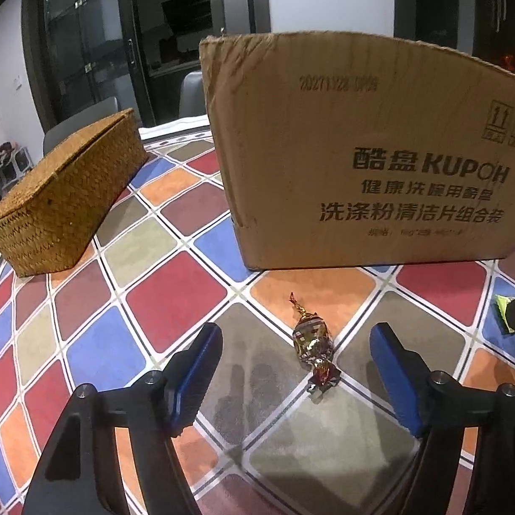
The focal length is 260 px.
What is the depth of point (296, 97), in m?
0.09
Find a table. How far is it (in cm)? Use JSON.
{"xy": [164, 297], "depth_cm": 17.4}
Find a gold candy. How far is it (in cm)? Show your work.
Position in the image: (312, 344)
Edges: (294, 346), (331, 336)
Size in the image = sqrt((331 - 294)^2 + (346 - 336)^2) = 38 px
Physical size: about 2.0 cm
Depth = focal length * physical size / size in the image = 260 * 2.0 / 38 = 13.7 cm
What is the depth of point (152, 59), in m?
2.30
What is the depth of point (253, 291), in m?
0.17
